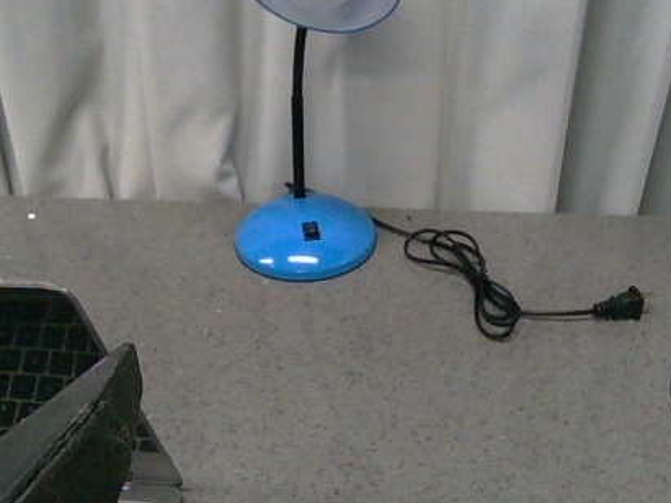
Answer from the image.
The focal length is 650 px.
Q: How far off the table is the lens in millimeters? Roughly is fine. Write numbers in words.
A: three hundred fifty-four millimetres
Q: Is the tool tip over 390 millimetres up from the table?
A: no
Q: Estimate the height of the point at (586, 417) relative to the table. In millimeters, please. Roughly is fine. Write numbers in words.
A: zero millimetres
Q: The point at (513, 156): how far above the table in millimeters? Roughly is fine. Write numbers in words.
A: sixty millimetres
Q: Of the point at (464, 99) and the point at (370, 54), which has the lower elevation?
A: the point at (464, 99)
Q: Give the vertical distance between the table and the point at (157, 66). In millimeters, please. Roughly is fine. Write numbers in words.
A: one hundred fifty-eight millimetres
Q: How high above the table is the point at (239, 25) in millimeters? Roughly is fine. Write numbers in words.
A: one hundred ninety millimetres
